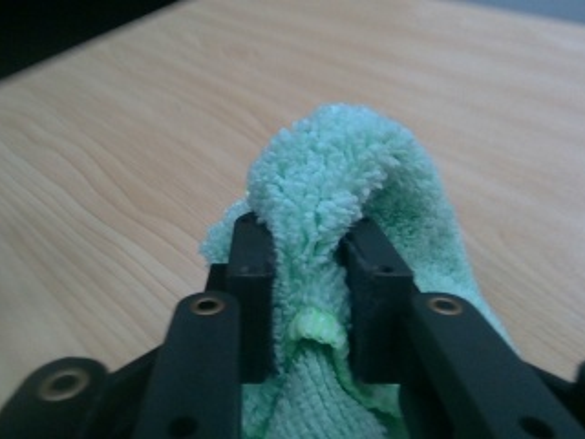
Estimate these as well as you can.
What's the distance to the point at x=260, y=90 from the camera position?
Answer:
Looks like 32.1 cm.
I'd like the distance from the camera to the point at x=19, y=90.
Answer:
35.1 cm, roughly.
Which sits further from the lens, the point at x=348, y=392 or the point at x=233, y=101?
Answer:
The point at x=233, y=101 is deeper.
I want to know how far the point at x=556, y=44 is from the point at x=19, y=90.
Answer:
Roughly 47.2 cm.
Tell me how far into the scene the point at x=414, y=92 sits, measured from the camera.
Answer:
Roughly 30.5 cm.
How far is the point at x=46, y=110 from where the picture was taken?
Answer:
Looks like 32.3 cm.
Would you say the point at x=556, y=44 lies more than 80 cm from where the camera is? Answer yes or no.
Answer:
No.
Please compute the straight-line distance between the point at x=348, y=392 and the point at x=46, y=110.
Answer:
Estimated: 34.9 cm.
